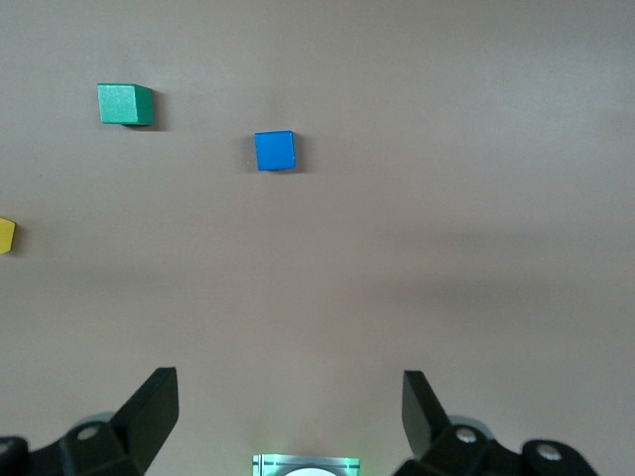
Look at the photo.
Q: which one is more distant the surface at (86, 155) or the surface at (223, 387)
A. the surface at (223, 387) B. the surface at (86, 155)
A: A. the surface at (223, 387)
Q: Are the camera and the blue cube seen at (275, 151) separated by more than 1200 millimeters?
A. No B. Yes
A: A. No
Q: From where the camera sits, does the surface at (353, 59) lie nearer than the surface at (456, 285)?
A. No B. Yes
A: B. Yes
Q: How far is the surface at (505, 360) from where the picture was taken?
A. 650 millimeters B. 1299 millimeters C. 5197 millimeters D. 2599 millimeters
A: A. 650 millimeters
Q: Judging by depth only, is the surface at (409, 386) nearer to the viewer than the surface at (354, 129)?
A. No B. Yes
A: B. Yes
